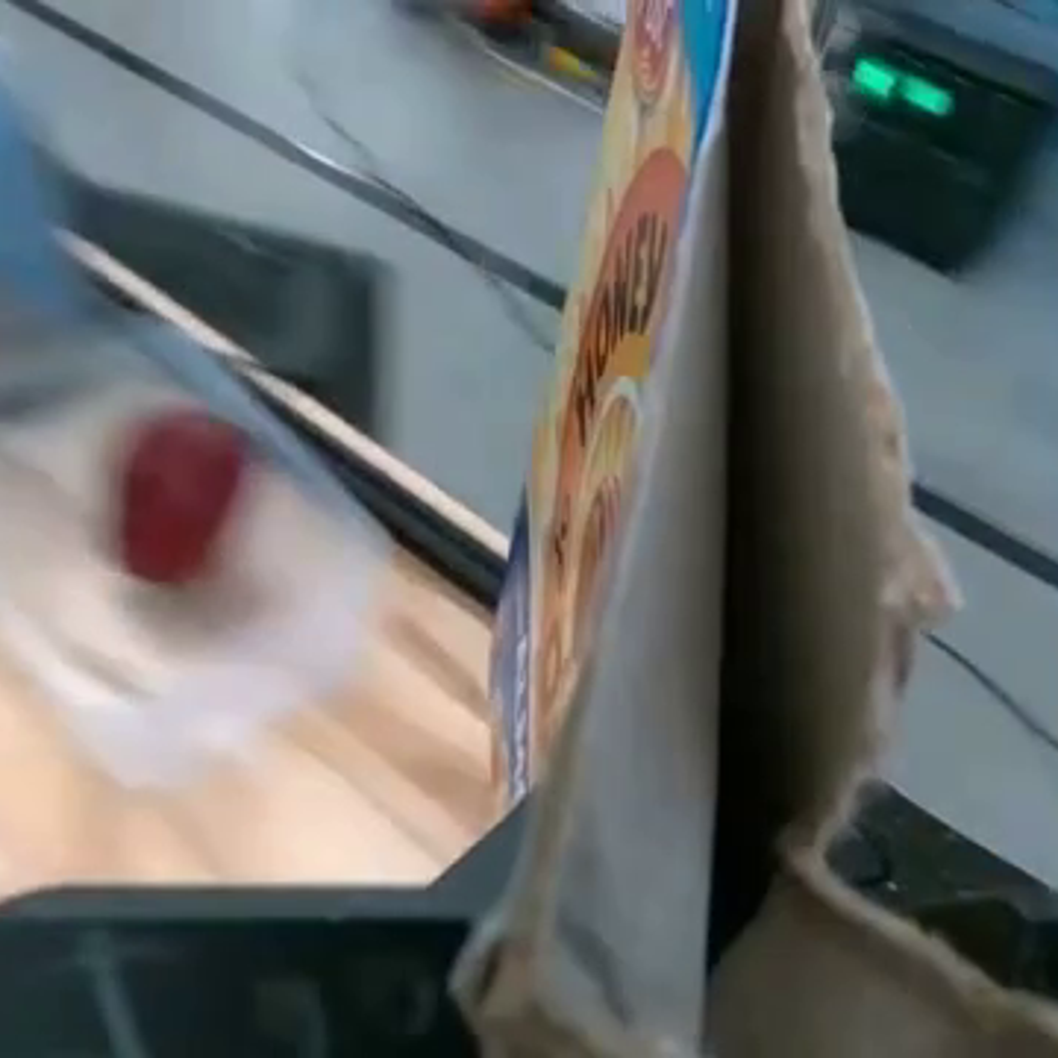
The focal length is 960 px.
Before the grasp: does the red fruit near 183,459 fit within a 9 centimetres grip aperture? Answer in JSON. -> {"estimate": true}
How far into the scene is the red fruit near 183,459, counting from the camera, in cm? Answer in JSON. -> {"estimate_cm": 42.7}
longest dimension the red fruit near 183,459
Report lengths in cm. Answer in JSON. -> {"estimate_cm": 8.1}
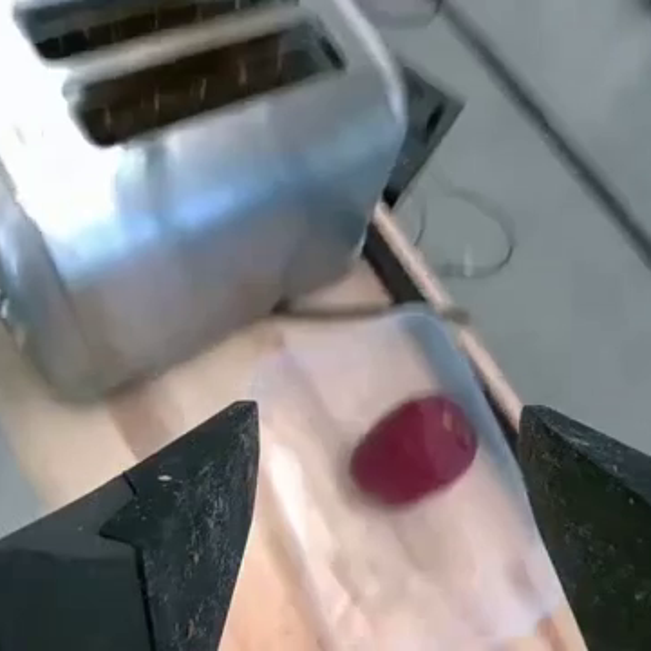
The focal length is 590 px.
How far into the scene is the red fruit near 413,454, counting from the camera, in cm? Answer in JSON. -> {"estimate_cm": 36.3}
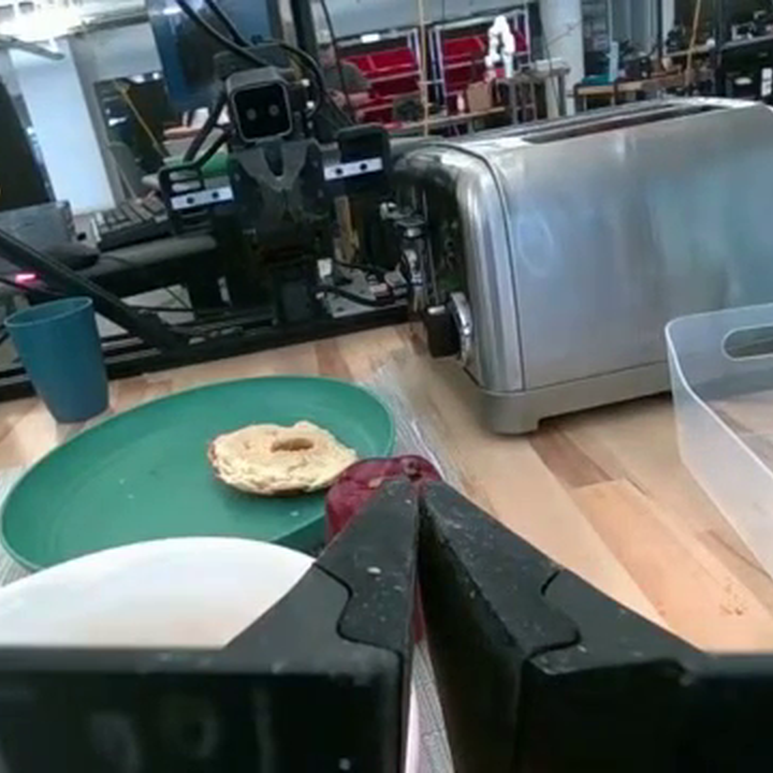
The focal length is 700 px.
How far into the scene is the blue cup near 52,329, counting from the camera, in cm? Answer in JSON. -> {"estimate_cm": 62.6}
